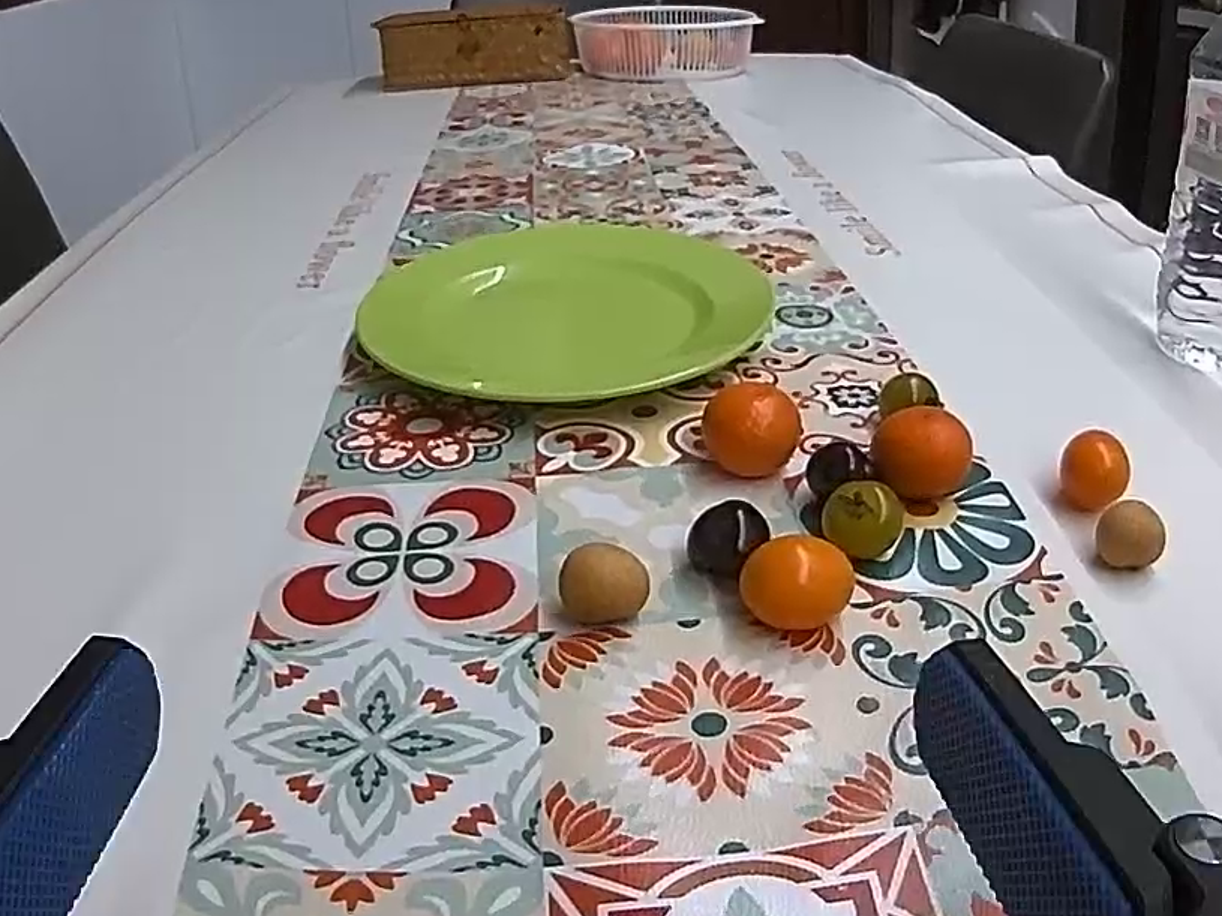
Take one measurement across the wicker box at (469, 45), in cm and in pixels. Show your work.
True size ≈ 25.5 cm
Edges: (381, 52), (570, 39)
Size in the image = √((570 − 381)² + (52 − 39)²) = 189 px
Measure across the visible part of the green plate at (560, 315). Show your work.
True size ≈ 21.6 cm
Edges: (359, 312), (771, 312)
Size in the image = 771 − 359 = 412 px
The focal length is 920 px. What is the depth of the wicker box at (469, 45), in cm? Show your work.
Distance from the camera = focal length × true size ÷ size in the image = 920 × 25.5 ÷ 189 = 124.1 cm
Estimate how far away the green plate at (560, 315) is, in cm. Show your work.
Distance from the camera = focal length × true size ÷ size in the image = 920 × 21.6 ÷ 412 = 48.2 cm
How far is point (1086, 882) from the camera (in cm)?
6.3
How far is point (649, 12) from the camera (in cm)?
130.2
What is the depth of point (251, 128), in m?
1.09
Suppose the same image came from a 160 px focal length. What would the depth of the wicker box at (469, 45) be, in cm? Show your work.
Distance from the camera = focal length × true size ÷ size in the image = 160 × 25.5 ÷ 189 = 21.6 cm
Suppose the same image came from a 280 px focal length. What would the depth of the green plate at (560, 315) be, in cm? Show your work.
Distance from the camera = focal length × true size ÷ size in the image = 280 × 21.6 ÷ 412 = 14.7 cm
